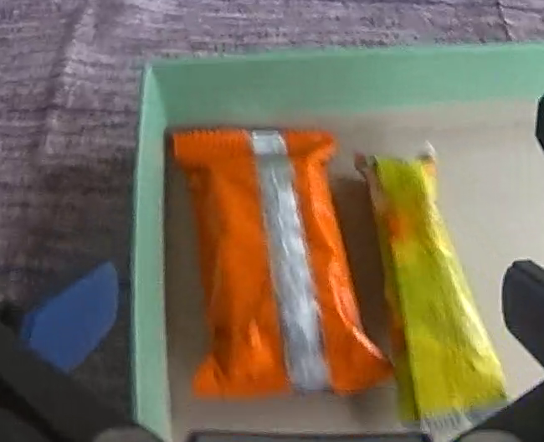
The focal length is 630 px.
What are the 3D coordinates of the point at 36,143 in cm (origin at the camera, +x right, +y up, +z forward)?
(-11.1, 3.3, 27.7)

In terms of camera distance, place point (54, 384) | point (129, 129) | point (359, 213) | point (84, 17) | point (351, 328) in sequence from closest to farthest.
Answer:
point (54, 384) < point (351, 328) < point (359, 213) < point (129, 129) < point (84, 17)

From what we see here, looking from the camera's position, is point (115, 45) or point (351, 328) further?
point (115, 45)

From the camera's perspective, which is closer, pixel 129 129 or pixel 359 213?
pixel 359 213

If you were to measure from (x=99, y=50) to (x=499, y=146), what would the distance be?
0.669ft

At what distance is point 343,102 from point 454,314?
0.099 metres

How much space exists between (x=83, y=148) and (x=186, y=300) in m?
0.091

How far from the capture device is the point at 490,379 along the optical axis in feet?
0.697

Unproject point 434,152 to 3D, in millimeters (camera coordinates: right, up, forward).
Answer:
(73, 30, 272)

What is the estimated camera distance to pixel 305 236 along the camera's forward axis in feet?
0.764

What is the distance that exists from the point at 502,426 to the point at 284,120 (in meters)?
0.209

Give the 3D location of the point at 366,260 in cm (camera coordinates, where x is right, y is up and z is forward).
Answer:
(3.8, -1.6, 24.7)

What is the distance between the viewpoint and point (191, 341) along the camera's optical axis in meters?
0.230

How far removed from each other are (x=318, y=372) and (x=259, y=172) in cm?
8.2

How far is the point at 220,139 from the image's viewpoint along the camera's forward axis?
10.09 inches

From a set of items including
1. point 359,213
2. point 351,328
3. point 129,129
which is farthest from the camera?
point 129,129

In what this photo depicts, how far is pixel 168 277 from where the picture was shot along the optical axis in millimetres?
241

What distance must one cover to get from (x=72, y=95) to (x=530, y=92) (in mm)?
217

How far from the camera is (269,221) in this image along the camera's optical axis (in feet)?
0.771

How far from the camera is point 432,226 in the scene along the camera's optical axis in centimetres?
23.3

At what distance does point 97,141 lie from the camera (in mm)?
277

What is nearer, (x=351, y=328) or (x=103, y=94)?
(x=351, y=328)

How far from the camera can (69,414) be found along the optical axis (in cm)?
7.0
